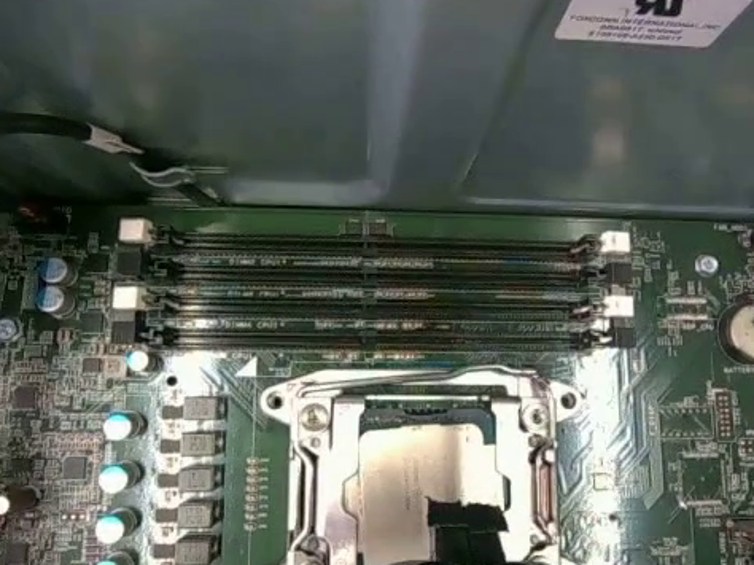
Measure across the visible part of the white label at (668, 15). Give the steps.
Physical size ~ 3.1 cm
Edge pixels: (566, 9), (732, 20)
Size in pixels = sqrt((732 - 566)**2 + (20 - 9)**2) = 166 px
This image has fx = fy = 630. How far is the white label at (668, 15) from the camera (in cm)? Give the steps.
Distance from the camera = focal length * physical size / size in pixels = 630 * 3.1 / 166 = 11.8 cm
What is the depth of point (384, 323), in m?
0.209
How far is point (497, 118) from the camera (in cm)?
15.2
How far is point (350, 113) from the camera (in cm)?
15.6
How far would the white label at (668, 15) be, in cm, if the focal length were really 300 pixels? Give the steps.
Distance from the camera = focal length * physical size / size in pixels = 300 * 3.1 / 166 = 5.6 cm
